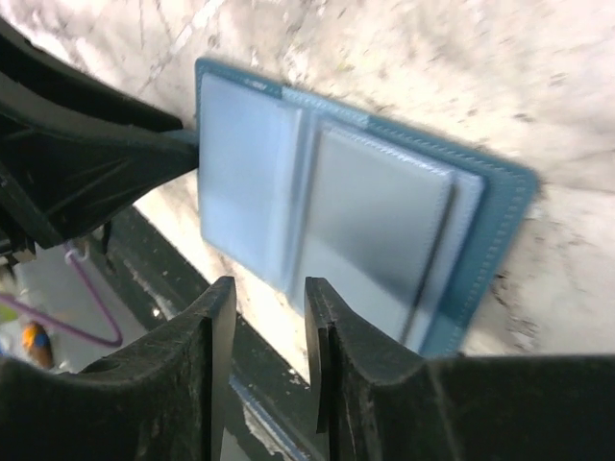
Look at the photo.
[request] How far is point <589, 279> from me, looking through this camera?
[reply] approx. 0.122 m
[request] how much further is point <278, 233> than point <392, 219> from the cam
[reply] approx. 0.047 m
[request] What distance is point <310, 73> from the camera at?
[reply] approx. 0.164 m
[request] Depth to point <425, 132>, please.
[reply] approx. 0.140 m
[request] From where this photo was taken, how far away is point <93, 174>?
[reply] approx. 0.186 m
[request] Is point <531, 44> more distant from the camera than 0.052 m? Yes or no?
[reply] yes
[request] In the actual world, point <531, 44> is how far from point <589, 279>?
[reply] approx. 0.068 m
